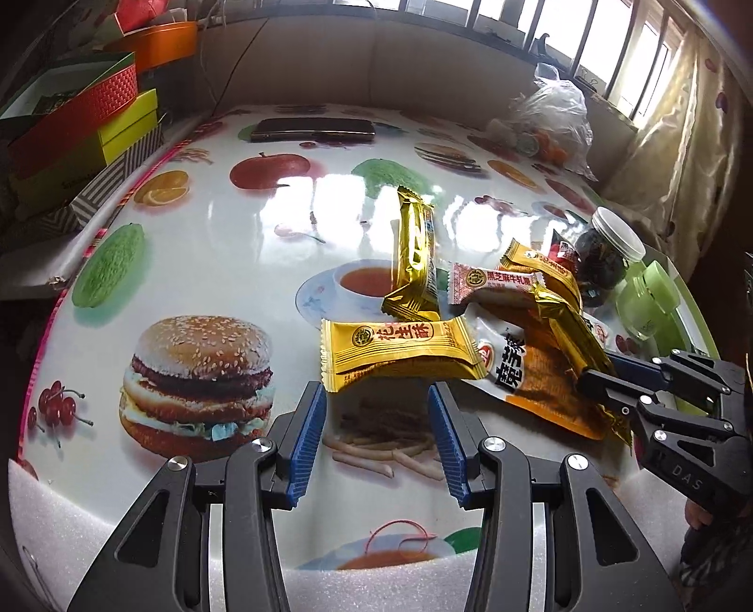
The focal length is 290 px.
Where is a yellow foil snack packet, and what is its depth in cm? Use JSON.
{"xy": [518, 258], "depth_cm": 20.7}
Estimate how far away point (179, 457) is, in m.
0.065
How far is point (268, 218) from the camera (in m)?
0.205
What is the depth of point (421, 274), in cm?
15.9
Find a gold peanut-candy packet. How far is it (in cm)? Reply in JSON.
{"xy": [429, 349], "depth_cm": 13.5}
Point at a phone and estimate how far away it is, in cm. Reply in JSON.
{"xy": [281, 128], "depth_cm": 30.8}
